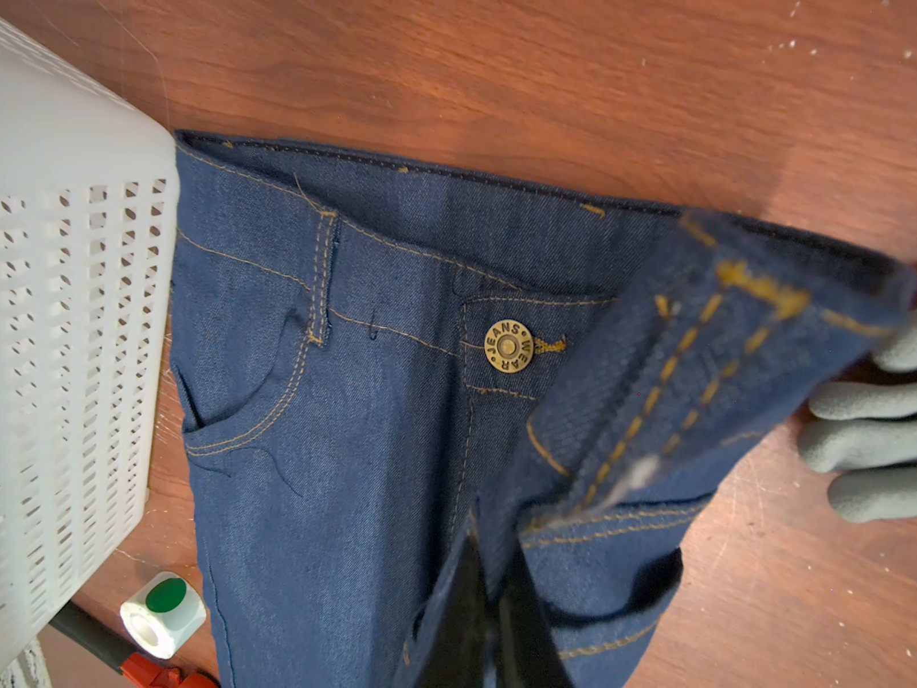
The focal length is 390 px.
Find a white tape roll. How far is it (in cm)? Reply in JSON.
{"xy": [163, 614], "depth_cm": 29.3}
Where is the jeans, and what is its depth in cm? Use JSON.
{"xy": [384, 462], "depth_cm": 19.5}
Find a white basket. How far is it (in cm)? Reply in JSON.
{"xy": [71, 187], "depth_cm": 14.7}
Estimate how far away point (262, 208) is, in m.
0.175
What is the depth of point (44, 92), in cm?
13.7
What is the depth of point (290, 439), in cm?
21.2
